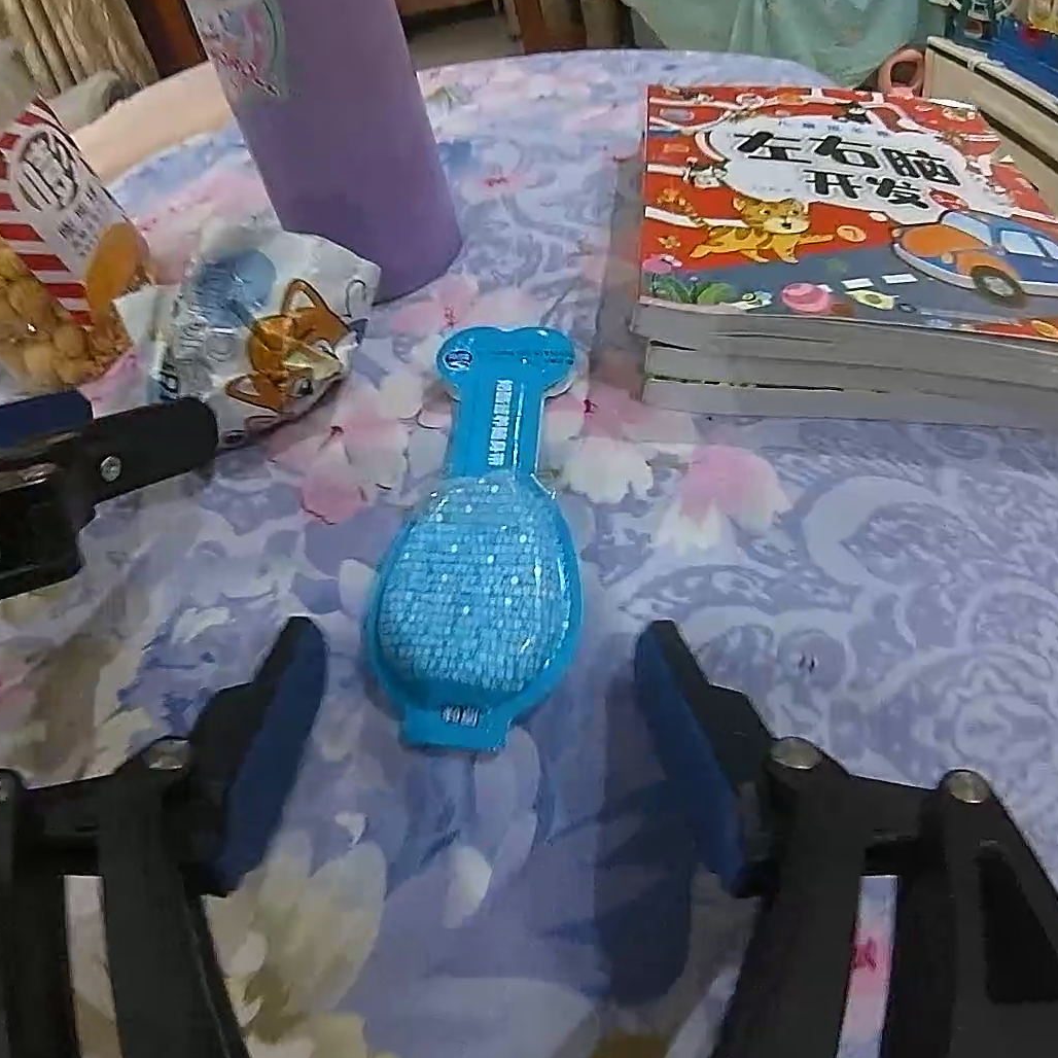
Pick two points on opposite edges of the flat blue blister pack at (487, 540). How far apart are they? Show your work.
Physical size ≈ 3.9 cm
Edge pixels: (392, 540), (572, 540)
Apparent size = 572 - 392 = 180 px
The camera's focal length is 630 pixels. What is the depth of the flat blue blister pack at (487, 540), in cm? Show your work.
Depth = focal length * physical size / apparent size = 630 * 3.9 / 180 = 13.7 cm
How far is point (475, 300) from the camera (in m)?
0.199
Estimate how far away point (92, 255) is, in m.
0.215
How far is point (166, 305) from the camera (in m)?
0.160
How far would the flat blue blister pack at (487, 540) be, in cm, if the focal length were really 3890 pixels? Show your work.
Depth = focal length * physical size / apparent size = 3890 * 3.9 / 180 = 84.3 cm
